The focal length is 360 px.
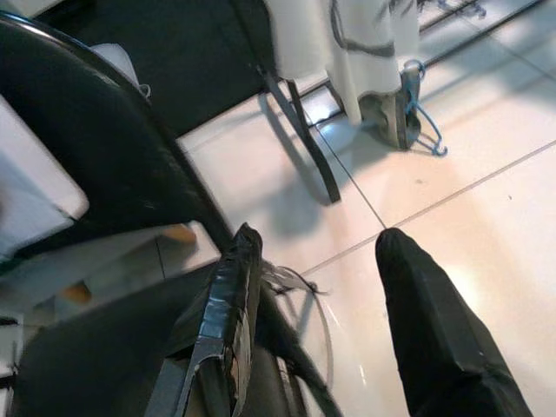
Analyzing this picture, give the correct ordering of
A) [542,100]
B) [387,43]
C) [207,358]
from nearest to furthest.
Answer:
[207,358], [387,43], [542,100]

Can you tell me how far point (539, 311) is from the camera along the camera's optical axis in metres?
0.63

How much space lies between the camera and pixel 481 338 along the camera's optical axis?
6.7 cm

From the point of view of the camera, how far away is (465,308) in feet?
0.24

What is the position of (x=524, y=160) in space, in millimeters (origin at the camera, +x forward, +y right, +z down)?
(778, 538, -107)

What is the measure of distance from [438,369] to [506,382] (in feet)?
0.04

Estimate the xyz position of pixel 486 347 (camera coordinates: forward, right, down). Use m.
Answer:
(0.064, 0.038, 0.026)

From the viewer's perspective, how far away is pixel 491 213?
2.449 ft

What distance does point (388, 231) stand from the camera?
0.336 feet

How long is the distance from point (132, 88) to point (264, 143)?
29.56 inches

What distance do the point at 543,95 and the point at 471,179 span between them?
11.04 inches

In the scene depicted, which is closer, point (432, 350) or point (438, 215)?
point (432, 350)

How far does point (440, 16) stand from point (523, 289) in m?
0.85

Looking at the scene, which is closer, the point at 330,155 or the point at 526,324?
the point at 526,324

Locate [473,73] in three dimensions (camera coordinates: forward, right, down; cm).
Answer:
(91.9, 50.2, -35.4)

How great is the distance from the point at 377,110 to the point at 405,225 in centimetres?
28.3

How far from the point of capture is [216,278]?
0.08 meters

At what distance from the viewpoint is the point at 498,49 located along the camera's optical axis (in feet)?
3.07

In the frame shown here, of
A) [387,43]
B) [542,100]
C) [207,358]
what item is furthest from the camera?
[542,100]

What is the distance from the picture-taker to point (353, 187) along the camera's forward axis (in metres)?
0.86

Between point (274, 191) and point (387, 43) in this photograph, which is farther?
point (274, 191)

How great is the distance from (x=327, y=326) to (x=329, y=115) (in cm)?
58.0

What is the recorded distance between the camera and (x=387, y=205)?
818mm
